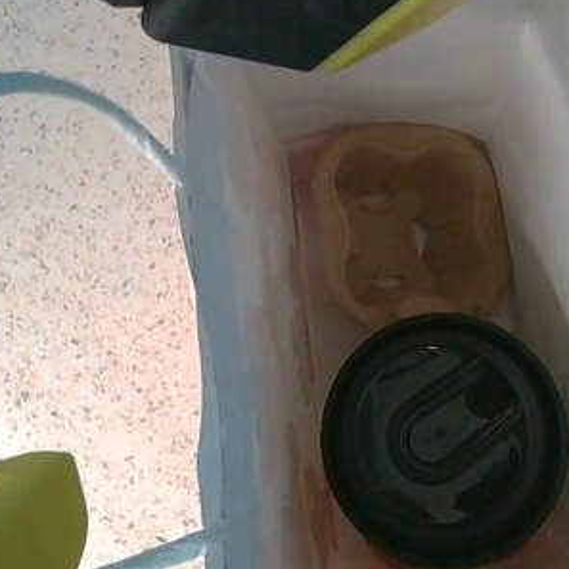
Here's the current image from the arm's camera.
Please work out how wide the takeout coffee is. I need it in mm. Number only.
87

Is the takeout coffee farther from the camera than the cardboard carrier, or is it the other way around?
cardboard carrier

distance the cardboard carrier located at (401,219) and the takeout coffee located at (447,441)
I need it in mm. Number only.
169

